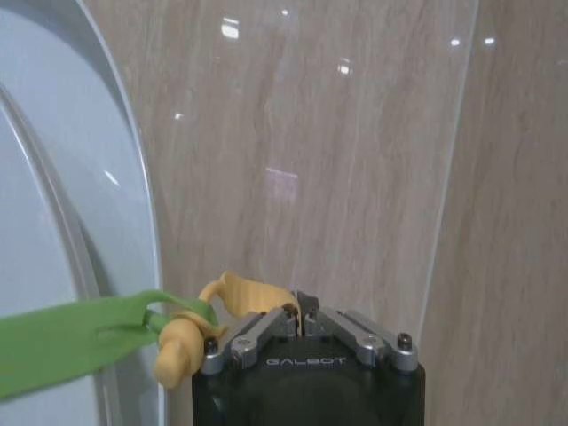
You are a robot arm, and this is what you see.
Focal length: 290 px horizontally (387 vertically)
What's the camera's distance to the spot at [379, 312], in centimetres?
46.5
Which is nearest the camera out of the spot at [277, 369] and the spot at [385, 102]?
spot at [277, 369]
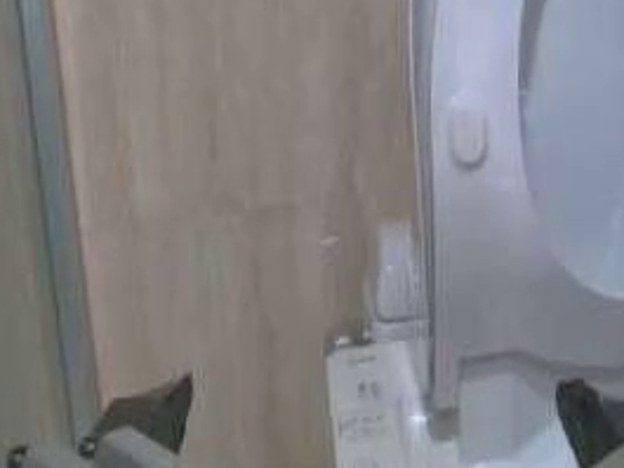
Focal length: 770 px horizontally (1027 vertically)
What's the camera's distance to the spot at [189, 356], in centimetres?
106.1
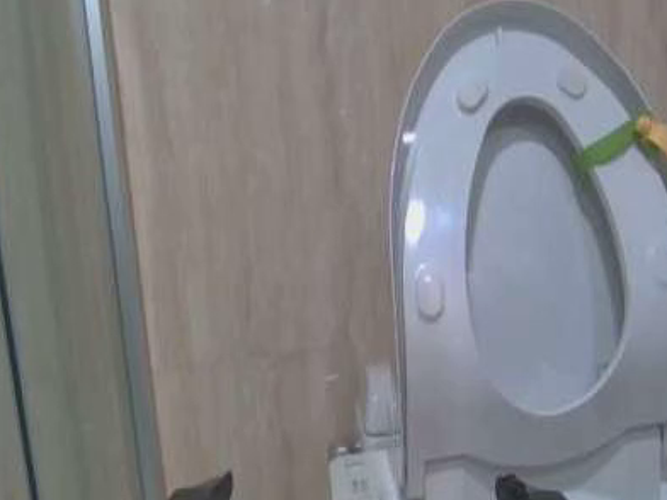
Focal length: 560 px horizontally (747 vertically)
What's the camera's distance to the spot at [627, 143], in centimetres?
70.2
